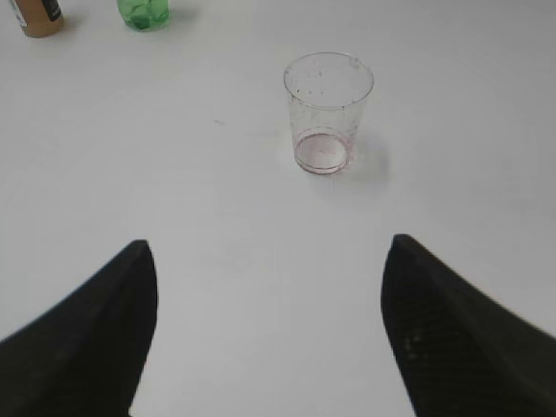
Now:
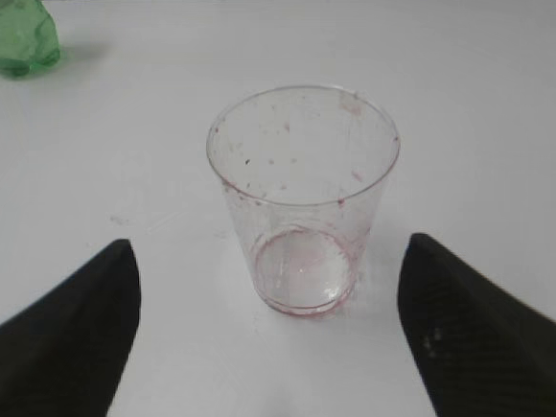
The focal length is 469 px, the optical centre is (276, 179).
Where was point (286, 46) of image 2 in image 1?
[319, 19]
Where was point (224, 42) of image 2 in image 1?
[277, 13]
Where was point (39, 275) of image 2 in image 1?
[178, 147]
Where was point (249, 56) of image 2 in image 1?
[294, 24]
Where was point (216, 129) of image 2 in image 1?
[287, 72]
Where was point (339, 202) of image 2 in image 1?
[342, 108]
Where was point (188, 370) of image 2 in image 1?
[261, 194]
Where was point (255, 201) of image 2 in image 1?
[305, 105]
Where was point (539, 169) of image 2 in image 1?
[466, 109]
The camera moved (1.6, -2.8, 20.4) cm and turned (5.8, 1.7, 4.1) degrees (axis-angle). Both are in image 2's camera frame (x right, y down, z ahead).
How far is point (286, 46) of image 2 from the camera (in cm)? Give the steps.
In image 1: (319, 19)
Lens distortion: small
Without the rotation = (319, 19) rotated by (-5.8, -1.7, -4.1) degrees = (294, 69)
Parallax in y = 69 - 46 = 23 px
Pixels from centre = 69 - 179 = -110 px
Depth = (focal length · move down - pixels from centre · move ahead) / parallax = (469 · (-2.8) - (-110) · 20.4) / 23 = (-1313.2 - (-2244)) / 23 = 930.8 / 23 = 40.5 cm
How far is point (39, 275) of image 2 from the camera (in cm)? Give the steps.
In image 1: (178, 147)
Lens distortion: small
Without the rotation = (178, 147) rotated by (-5.8, -1.7, -4.1) degrees = (163, 202)
Parallax in x = 163 - 39 = 124 px
Pixels from centre = 163 - 276 = -113 px
Depth = (focal length · move right - pixels from centre · move ahead) / parallax = (469 · 1.6 - (-113) · 20.4) / 124 = (750.4 - (-2305.2)) / 124 = 3055.6 / 124 = 24.6 cm
